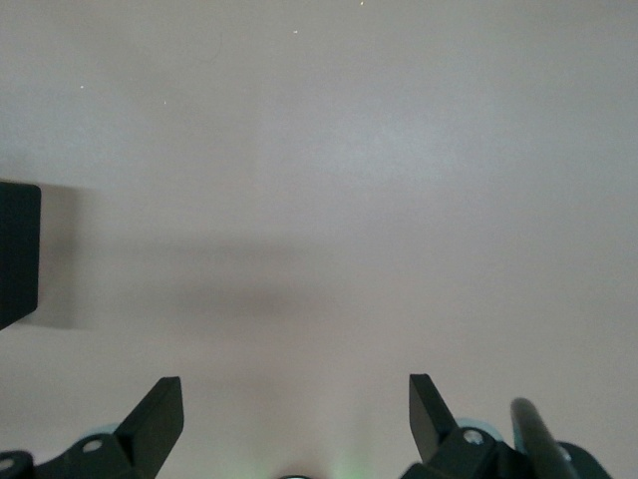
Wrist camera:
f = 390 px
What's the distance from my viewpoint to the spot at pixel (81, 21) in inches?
Roughly 24.2 in.
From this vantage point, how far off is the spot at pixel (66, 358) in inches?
Roughly 27.4 in.
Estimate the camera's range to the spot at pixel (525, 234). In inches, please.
Roughly 25.9 in.
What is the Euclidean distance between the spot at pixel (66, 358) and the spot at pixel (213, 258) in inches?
Roughly 13.2 in.
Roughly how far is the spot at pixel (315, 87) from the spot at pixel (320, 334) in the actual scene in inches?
Roughly 16.6 in.
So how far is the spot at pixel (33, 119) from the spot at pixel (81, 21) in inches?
Roughly 7.0 in.
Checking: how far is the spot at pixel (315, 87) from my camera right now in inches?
Roughly 24.7 in.
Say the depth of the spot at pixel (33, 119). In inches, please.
Roughly 25.1 in.
